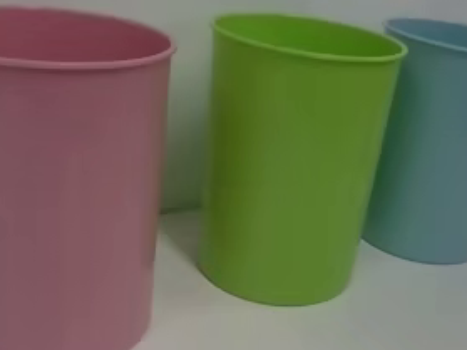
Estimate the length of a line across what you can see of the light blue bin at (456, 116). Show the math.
Actual size ≈ 25.6 cm
Opposite edges: (435, 262), (466, 26)
Apparent size = √((466 - 435)² + (262 - 26)²) = 238 px
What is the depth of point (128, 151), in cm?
39.8
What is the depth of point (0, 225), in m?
0.388
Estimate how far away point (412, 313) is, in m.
0.567
